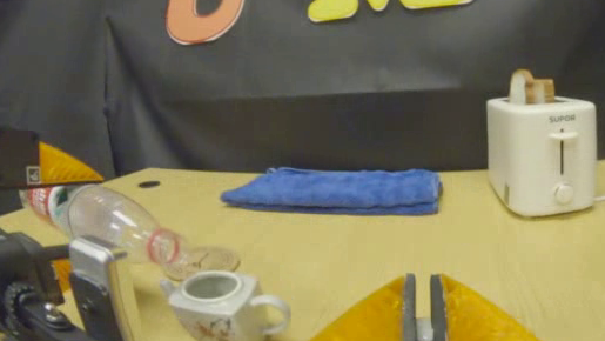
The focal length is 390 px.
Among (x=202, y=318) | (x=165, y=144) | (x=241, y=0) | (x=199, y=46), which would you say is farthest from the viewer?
(x=165, y=144)

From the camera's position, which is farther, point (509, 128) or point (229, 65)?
point (229, 65)

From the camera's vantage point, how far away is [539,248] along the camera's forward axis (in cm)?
34.7

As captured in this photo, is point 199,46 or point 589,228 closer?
point 589,228

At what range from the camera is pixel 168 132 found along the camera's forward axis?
1020 mm

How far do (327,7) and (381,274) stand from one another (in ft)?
2.042

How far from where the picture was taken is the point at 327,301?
1.119ft

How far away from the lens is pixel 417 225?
19.17 inches

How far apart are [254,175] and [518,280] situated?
2.144 feet

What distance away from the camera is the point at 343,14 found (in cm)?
71.3

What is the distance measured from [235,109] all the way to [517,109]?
0.641m

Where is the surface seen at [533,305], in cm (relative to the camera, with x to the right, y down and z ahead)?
(18.2, 14.1, 25.8)

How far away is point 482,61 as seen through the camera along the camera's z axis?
585 mm

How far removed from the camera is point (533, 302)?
0.855 ft

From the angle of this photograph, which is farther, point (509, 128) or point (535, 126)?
point (509, 128)

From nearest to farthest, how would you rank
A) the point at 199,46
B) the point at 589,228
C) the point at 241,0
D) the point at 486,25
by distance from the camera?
the point at 589,228 < the point at 486,25 < the point at 241,0 < the point at 199,46

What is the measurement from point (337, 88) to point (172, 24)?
57.5cm

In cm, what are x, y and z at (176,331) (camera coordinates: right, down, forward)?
(-12.7, 16.6, 30.4)

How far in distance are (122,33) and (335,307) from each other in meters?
1.098

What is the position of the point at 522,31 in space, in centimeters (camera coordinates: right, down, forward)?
(37.4, -27.4, 52.8)

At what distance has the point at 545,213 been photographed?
41.0 centimetres

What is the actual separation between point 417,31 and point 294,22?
28.2 centimetres

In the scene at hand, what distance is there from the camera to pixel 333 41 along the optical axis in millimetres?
733
